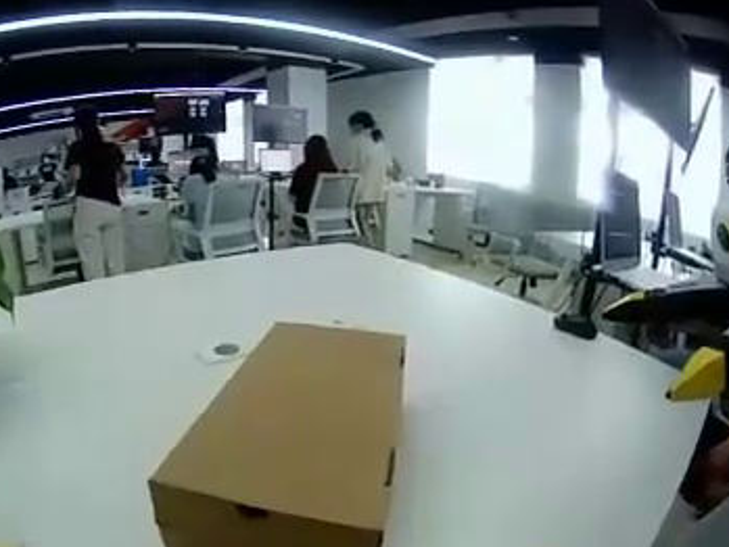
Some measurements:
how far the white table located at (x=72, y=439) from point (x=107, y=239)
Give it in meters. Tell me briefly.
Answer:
That's roughly 2.50 meters.
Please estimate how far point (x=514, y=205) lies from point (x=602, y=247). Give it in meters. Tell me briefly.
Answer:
Looks like 3.85 meters.
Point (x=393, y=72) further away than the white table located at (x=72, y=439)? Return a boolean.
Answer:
true
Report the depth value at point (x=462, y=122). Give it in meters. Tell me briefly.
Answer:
About 5.12 meters from the camera.
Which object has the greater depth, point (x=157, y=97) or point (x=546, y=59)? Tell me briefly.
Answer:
Point (x=546, y=59) sits farther back.
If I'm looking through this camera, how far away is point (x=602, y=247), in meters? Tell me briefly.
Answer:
0.97 meters, roughly.
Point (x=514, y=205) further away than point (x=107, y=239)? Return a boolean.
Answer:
true
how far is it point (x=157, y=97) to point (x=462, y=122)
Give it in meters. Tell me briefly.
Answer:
The distance is about 3.55 meters.
